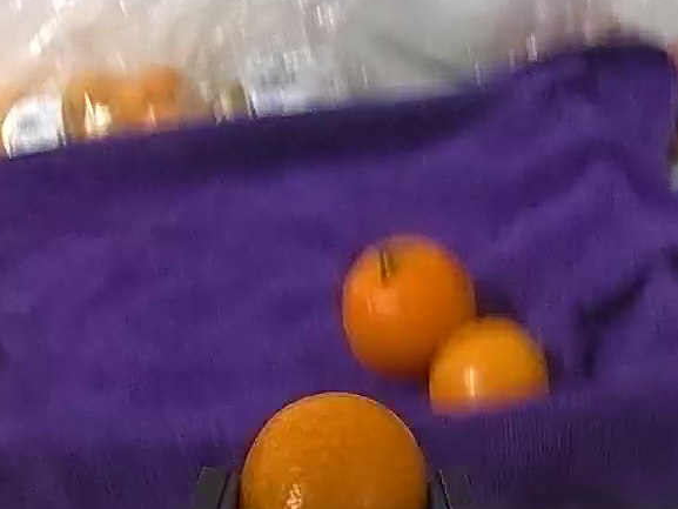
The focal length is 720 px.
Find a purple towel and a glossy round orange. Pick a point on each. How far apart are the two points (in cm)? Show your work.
Purple towel: pixel (140, 294), depth ≈ 29.4 cm
Glossy round orange: pixel (408, 294), depth ≈ 21.6 cm
Gap across the image ≈ 10.3 cm
Depth gap = 29.4 - 21.6 = 7.8 cm
Distance = √(gap across the image² + depth gap²) = √(10.3² + 7.8²) = 12.9 cm
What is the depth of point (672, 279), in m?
0.20
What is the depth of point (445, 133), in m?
0.33
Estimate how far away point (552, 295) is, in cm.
23.1
